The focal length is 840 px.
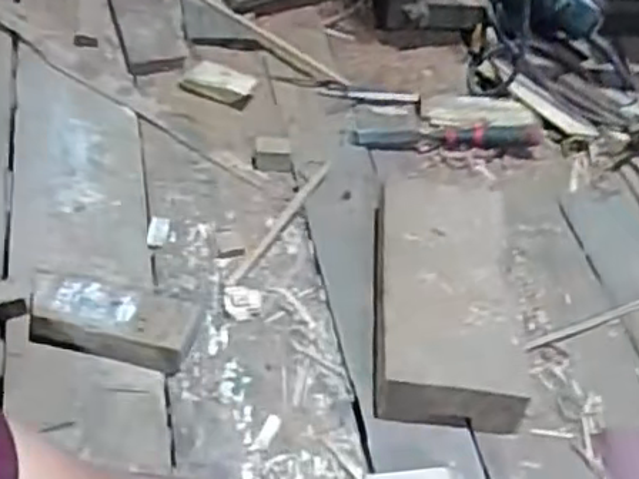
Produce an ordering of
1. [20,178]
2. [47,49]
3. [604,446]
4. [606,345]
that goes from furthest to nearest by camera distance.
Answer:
1. [47,49]
2. [20,178]
3. [606,345]
4. [604,446]

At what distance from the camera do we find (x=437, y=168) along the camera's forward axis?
1045 millimetres

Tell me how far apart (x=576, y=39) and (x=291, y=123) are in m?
0.44

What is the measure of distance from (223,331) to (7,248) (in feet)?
0.88

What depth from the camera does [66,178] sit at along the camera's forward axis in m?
0.98

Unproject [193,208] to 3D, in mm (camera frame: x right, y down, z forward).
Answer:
(-148, -36, 976)

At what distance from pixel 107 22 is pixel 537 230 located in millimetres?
650

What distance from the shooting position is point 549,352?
87.2 cm

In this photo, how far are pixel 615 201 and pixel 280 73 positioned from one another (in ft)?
1.53

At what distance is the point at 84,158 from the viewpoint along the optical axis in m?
1.00

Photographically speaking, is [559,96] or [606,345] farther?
[559,96]

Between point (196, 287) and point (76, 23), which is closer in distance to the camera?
point (196, 287)

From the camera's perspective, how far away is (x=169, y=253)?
908 mm

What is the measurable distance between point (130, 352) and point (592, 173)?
0.61 m

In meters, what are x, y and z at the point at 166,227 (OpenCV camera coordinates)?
(-0.170, -0.013, 0.925)

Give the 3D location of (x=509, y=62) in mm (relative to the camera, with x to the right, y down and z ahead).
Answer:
(263, -245, 1157)

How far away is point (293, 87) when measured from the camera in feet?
3.71

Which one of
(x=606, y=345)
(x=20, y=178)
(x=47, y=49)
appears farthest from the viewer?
(x=47, y=49)

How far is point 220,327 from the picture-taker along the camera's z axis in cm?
85.5

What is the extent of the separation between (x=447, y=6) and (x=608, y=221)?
0.40m

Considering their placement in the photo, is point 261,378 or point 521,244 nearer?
point 261,378

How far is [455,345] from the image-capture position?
0.81 meters

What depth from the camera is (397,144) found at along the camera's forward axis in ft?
3.48
